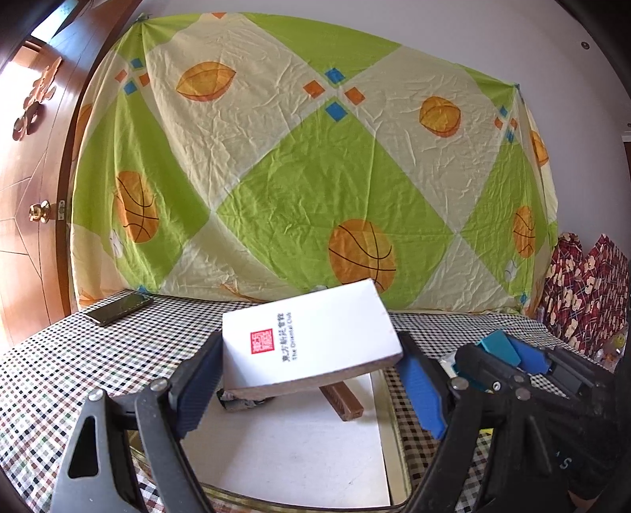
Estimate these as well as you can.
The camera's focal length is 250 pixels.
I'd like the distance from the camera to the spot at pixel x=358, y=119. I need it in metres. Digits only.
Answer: 0.457
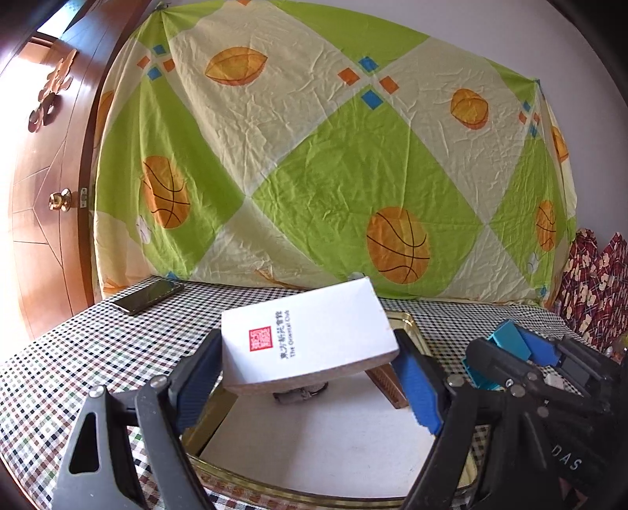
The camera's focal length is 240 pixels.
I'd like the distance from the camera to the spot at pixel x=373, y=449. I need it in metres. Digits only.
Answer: 0.154
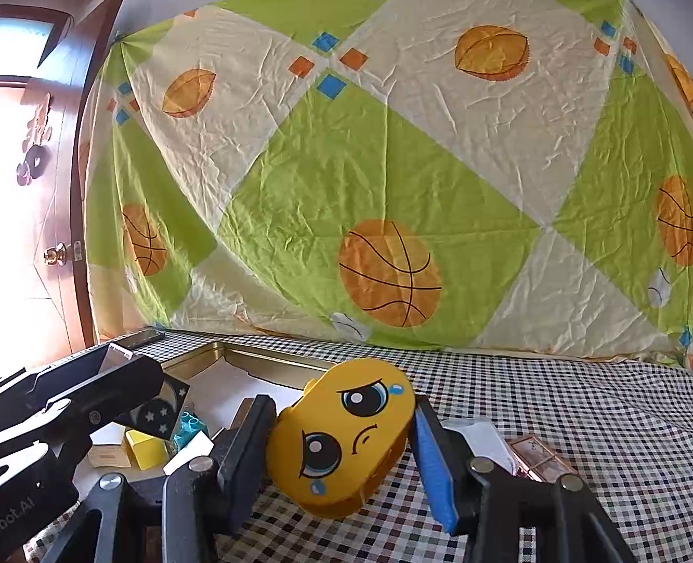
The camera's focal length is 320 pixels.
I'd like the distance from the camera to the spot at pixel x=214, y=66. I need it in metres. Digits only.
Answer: 0.490
